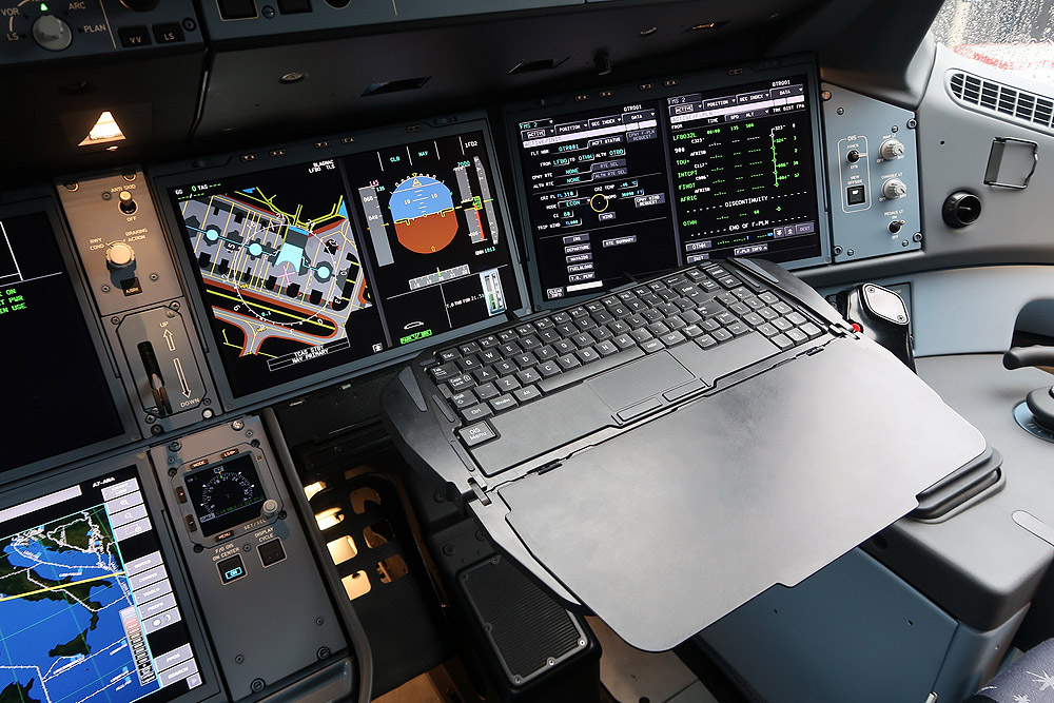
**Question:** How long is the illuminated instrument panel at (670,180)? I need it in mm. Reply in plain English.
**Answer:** Physically, the illuminated instrument panel at (670,180) is about 338 mm in length.

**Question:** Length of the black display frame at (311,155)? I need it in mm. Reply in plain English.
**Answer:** Based on the photo, the length of the black display frame at (311,155) is estimated at 319 mm.

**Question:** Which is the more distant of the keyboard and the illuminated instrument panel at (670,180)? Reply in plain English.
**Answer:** Between the illuminated instrument panel at (670,180) and the keyboard, the one that lies farther from the camera is the illuminated instrument panel.

